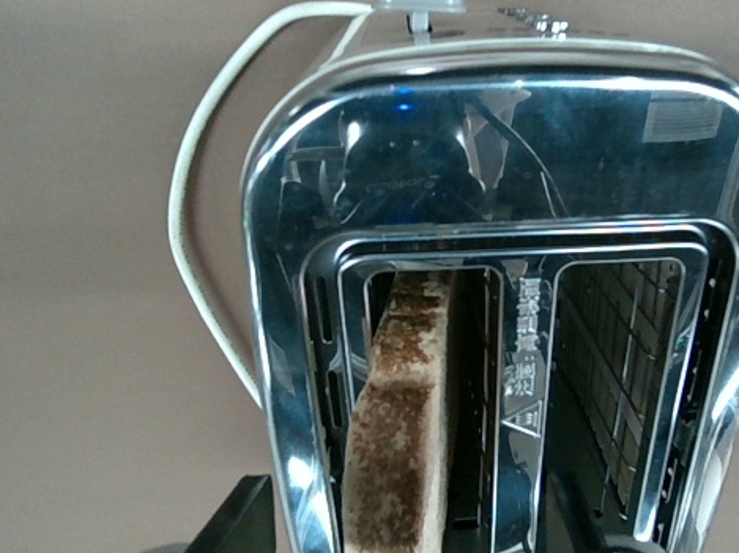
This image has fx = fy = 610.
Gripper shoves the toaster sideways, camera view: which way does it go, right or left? right
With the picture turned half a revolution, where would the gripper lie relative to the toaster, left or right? right
